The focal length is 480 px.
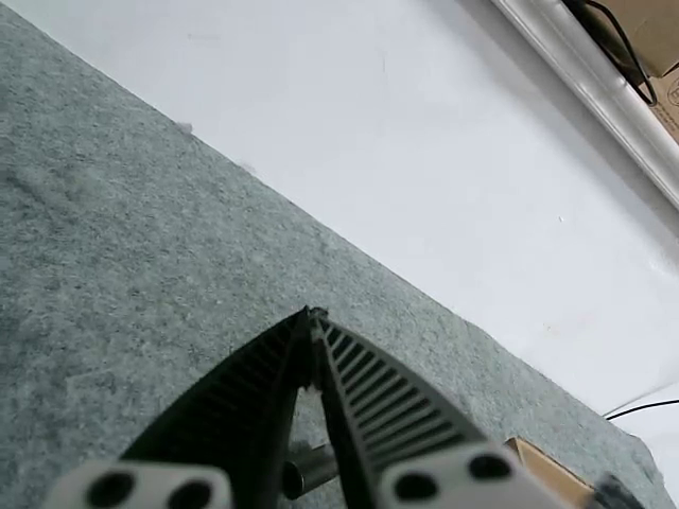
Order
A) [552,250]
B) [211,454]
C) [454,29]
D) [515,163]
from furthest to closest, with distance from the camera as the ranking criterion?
[552,250], [515,163], [454,29], [211,454]

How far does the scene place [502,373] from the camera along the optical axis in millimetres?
524

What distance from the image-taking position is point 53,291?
8.84 inches

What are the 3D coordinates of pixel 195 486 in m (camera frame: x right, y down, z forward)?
(-0.020, 0.032, 0.067)

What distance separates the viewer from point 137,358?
23.0 cm

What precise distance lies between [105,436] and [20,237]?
0.354 feet

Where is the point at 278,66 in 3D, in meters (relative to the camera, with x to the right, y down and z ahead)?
(-0.049, -0.154, 0.391)

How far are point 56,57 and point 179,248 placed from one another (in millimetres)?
184

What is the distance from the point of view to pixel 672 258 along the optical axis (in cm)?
53.3

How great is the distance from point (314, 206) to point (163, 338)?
24.5 centimetres

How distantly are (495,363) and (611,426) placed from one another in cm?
27.0

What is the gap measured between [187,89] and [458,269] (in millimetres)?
323

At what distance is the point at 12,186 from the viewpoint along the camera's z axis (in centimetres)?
24.9

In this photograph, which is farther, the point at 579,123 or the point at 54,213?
the point at 579,123

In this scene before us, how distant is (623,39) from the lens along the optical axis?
0.36 m

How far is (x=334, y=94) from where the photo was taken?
40.6cm

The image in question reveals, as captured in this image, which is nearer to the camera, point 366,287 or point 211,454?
point 211,454

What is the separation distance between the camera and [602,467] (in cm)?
53.8

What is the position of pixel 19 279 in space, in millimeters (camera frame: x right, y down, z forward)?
(-144, 11, 216)

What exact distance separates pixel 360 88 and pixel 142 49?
17.6 centimetres

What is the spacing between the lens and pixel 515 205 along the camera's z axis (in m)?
0.48

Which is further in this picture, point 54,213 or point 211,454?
point 54,213

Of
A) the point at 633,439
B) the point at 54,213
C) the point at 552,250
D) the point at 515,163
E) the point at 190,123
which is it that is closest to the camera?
the point at 54,213
